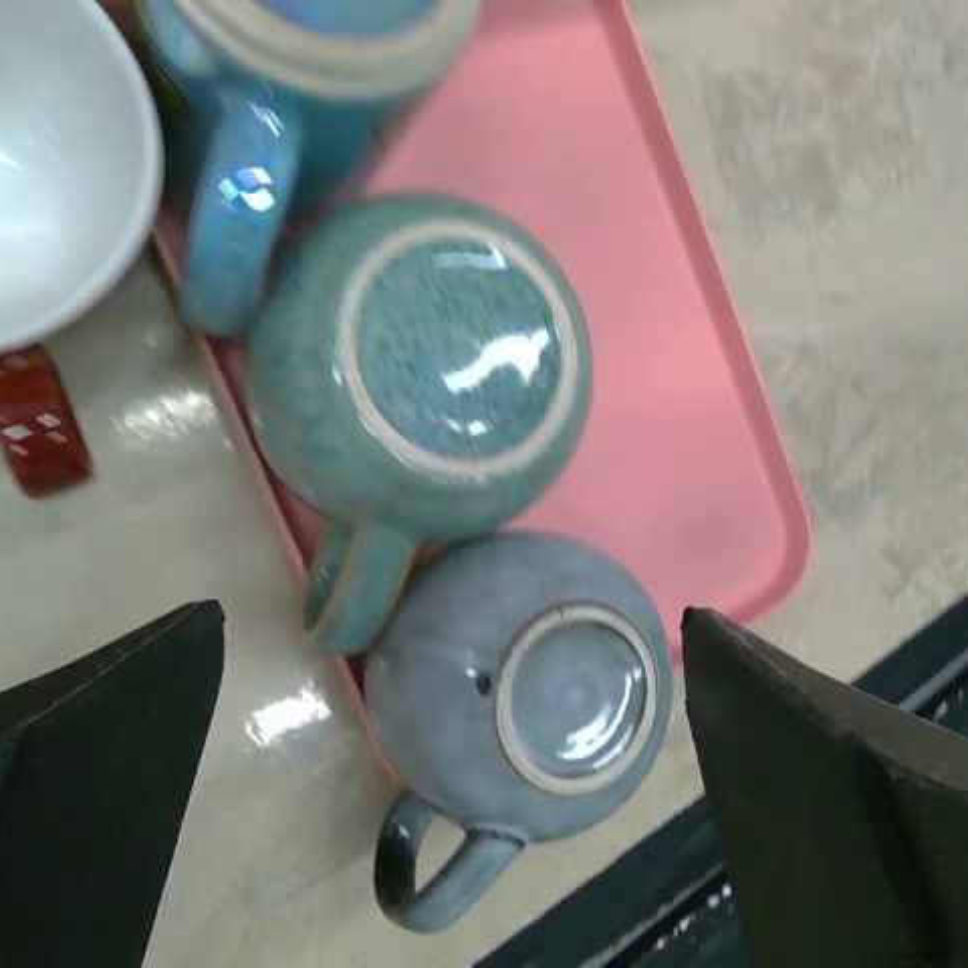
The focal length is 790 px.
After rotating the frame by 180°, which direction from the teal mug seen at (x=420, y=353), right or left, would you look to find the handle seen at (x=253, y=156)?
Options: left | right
right

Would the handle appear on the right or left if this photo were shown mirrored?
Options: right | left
right

